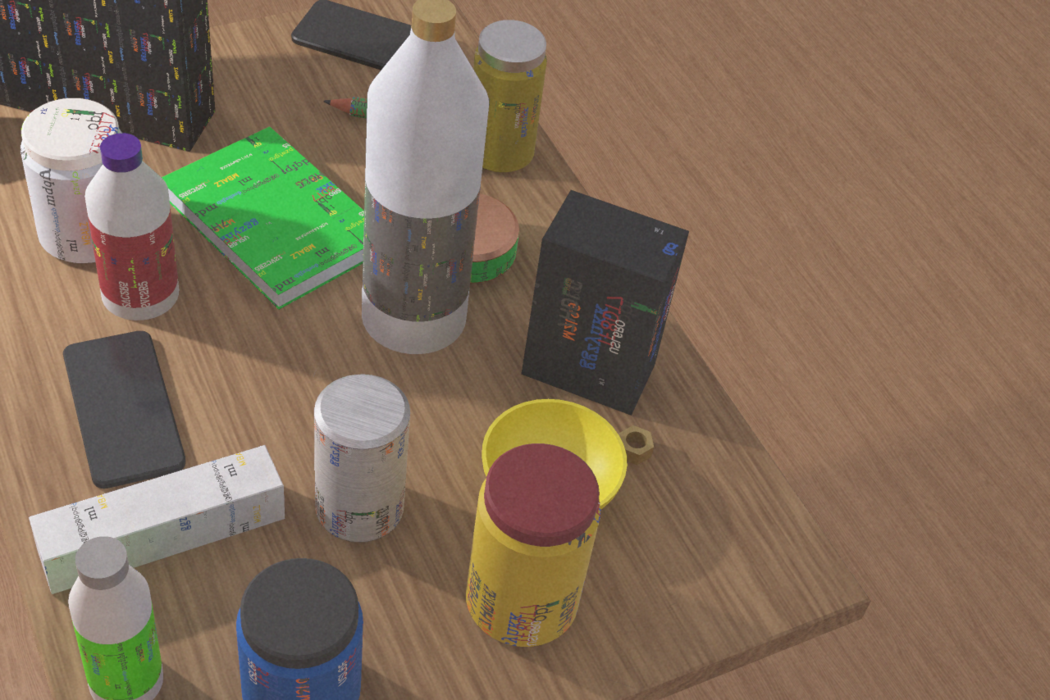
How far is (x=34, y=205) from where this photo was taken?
1.217m

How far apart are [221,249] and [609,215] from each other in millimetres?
358

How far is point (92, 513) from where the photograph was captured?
3.417 feet

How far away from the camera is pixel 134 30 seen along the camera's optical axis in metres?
1.265

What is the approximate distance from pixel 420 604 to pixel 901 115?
6.977ft

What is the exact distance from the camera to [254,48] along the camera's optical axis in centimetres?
146.2

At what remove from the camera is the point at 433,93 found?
103.9 cm

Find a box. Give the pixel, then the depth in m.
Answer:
[164,514], 1.047 m

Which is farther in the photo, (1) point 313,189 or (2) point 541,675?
(1) point 313,189

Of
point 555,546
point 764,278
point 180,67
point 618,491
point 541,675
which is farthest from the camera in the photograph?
point 764,278

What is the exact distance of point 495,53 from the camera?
1.282 metres

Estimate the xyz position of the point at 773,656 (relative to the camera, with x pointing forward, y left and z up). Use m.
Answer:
(2.095, -0.349, -0.431)

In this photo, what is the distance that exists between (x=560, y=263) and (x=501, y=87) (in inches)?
9.90

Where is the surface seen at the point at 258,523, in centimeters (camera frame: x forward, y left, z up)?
(109.4, 19.6, -12.7)

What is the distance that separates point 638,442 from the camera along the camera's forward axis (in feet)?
3.889

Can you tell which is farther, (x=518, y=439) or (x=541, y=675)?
(x=518, y=439)

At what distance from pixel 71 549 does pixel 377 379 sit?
0.783 feet

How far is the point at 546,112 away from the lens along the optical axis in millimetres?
2823
